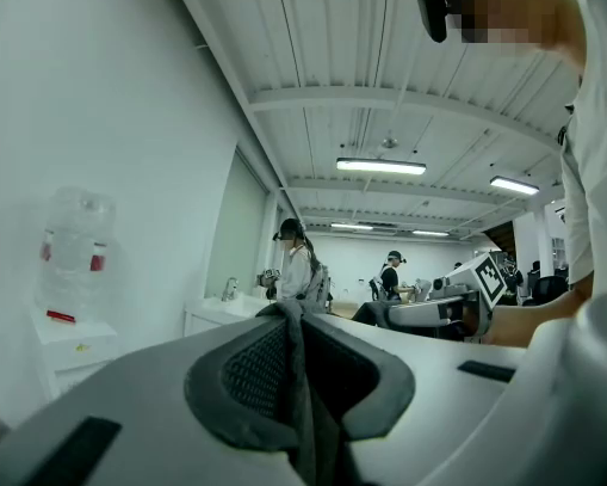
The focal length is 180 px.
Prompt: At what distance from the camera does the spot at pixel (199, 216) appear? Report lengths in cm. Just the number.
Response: 133.4

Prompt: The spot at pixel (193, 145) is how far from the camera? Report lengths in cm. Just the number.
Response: 111.7

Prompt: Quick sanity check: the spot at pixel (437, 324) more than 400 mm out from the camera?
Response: no

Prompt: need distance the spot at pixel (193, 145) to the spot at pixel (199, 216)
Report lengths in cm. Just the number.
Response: 57.7

